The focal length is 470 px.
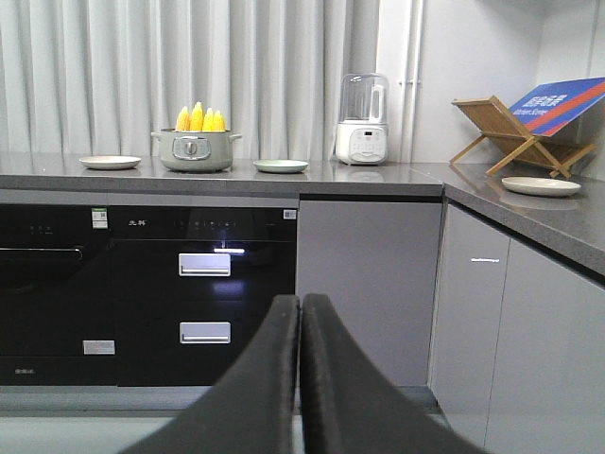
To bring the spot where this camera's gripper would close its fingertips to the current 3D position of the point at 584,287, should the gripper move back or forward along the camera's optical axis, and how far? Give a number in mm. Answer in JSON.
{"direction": "forward", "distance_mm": 682}

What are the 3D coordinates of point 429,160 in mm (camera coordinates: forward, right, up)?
(2099, 562, 230)

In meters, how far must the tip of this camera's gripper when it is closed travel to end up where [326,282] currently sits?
1.432

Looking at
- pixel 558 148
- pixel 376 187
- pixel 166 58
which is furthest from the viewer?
pixel 166 58

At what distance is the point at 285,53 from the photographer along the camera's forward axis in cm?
194.3

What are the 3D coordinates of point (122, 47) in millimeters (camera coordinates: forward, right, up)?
(1936, -742, 672)

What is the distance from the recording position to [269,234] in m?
1.491

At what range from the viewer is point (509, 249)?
3.491ft

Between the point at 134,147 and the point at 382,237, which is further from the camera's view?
the point at 134,147

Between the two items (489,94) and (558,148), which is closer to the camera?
(558,148)

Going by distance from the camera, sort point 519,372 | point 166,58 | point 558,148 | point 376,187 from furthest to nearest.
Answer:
point 166,58 → point 558,148 → point 376,187 → point 519,372

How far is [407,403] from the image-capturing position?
2.86 inches

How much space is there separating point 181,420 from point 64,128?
2.226 m

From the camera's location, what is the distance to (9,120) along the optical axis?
197.2 centimetres

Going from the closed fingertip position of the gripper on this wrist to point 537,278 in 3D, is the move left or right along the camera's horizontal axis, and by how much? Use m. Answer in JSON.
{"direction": "right", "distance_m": 0.467}

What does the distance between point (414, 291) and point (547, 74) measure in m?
1.120

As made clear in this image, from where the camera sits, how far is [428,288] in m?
1.557

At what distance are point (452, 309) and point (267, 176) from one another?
0.704 m

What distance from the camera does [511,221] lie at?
1.060 m

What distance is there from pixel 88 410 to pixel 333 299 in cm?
90.2

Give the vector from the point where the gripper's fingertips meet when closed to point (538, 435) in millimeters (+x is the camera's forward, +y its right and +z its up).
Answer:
(820, 465, -414)

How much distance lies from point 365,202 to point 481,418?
0.671 metres

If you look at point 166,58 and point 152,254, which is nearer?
point 152,254

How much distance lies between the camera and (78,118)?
198.6cm

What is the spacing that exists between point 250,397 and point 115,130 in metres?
2.133

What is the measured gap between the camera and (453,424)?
4.599 feet

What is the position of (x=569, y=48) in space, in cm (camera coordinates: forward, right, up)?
(180.7, 101.2, 62.2)
